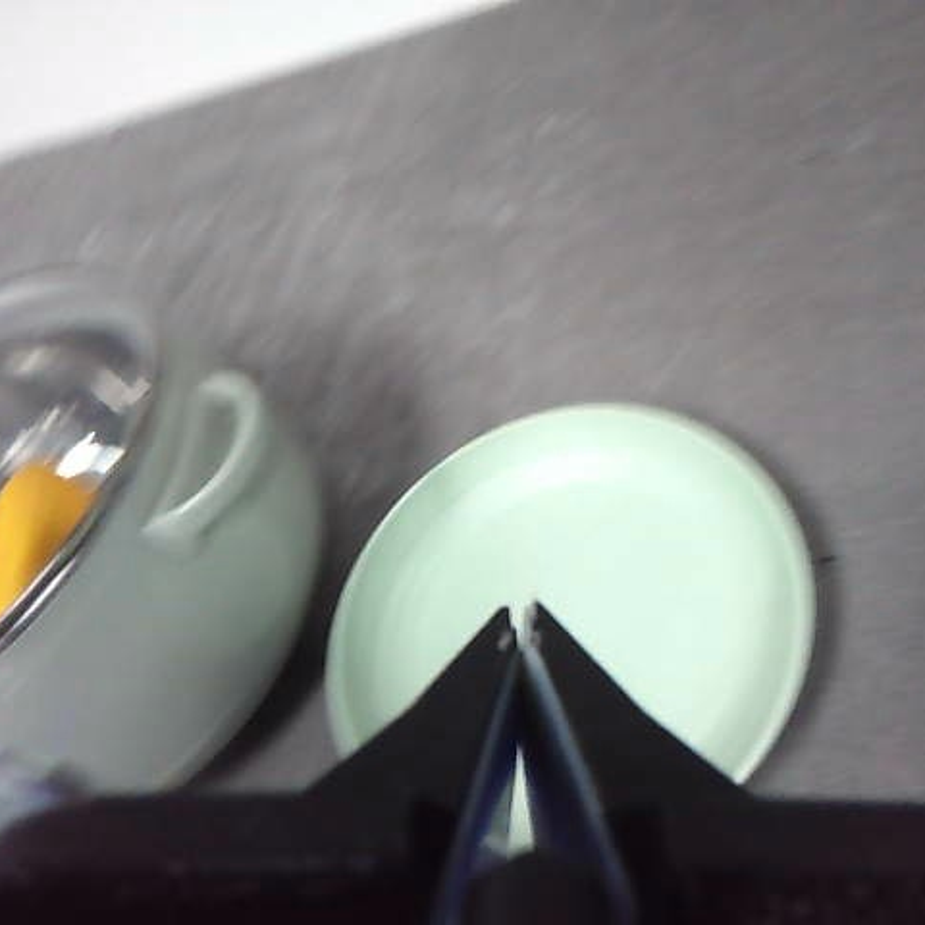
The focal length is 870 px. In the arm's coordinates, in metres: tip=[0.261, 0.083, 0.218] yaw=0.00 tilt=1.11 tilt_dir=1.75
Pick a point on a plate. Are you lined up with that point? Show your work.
Plate: at (623, 559)
Where the gripper would land if lowered vertically: below the picture
Error right in the picture: about -0.023 m
Error up in the picture: about 0.145 m
Picture right, in the arm's axes = (cos(yaw), sin(yaw)) = (cos(0.00), sin(0.00)) = (1.000, 0.000)
Picture up, in the arm's axes = (-sin(yaw), cos(yaw)) = (0.000, 1.000)
Move = error right * picture right + error up * picture up = -0.023 * (1.000, 0.000) + 0.145 * (0.000, 1.000) = (-0.023, 0.145) m
New position = tip + move = (0.261, 0.083) + (-0.023, 0.145) = (0.238, 0.228) m
Length of the move = sqrt((-0.023)^2 + 0.145^2) = 0.147 m
Lined up (within 0.02 m)? 0.147 >= 0.02, so no
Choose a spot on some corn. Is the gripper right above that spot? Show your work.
Corn: at (31, 542)
Where the gripper would land if lowered vertically: below the picture
Error right in the picture: about -0.280 m
Error up in the picture: about 0.161 m
Picture right, in the arm's axes = (cos(yaw), sin(yaw)) = (cos(0.00), sin(0.00)) = (1.000, 0.000)
Picture up, in the arm's axes = (-sin(yaw), cos(yaw)) = (0.000, 1.000)
Move = error right * picture right + error up * picture up = -0.280 * (1.000, 0.000) + 0.161 * (0.000, 1.000) = (-0.280, 0.161) m
New position = tip + move = (0.261, 0.083) + (-0.280, 0.161) = (-0.019, 0.244) m
Length of the move = sqrt((-0.280)^2 + 0.161^2) = 0.323 m
Lined up (within 0.02 m)? 0.323 >= 0.02, so no
